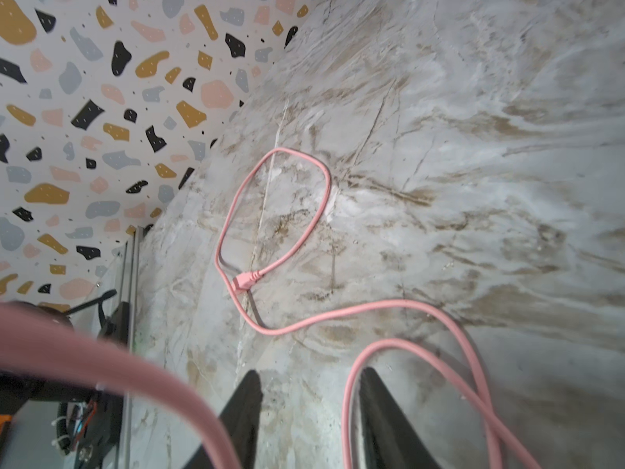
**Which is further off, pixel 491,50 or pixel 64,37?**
Pixel 64,37

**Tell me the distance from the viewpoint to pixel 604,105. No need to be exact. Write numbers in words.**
Thirteen centimetres

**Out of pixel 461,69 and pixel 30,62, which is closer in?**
Pixel 461,69

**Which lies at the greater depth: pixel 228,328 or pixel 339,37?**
Pixel 339,37

